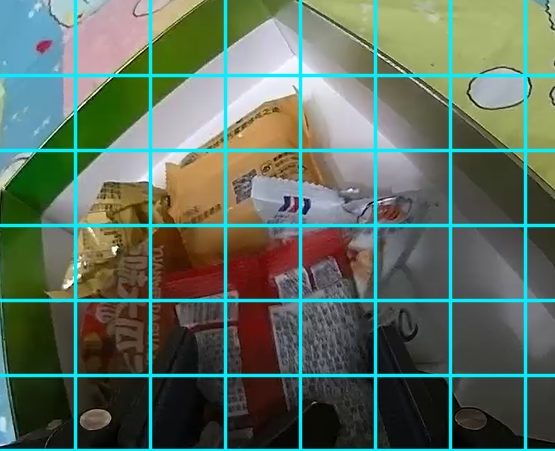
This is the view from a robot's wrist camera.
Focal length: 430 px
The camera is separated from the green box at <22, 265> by 21 cm.
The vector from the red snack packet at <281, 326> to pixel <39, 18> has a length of 58 cm.
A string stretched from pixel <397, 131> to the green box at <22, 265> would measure 21 cm.
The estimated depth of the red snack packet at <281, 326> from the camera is 13 cm.
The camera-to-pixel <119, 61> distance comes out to 37 cm.
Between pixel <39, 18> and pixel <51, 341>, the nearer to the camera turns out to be pixel <51, 341>.
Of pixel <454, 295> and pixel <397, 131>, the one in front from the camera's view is pixel <454, 295>.
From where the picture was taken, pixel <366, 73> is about 17 cm away.
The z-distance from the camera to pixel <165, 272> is 17 cm.
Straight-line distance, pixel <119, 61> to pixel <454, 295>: 36 cm.
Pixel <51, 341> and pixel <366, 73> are 19 cm apart.
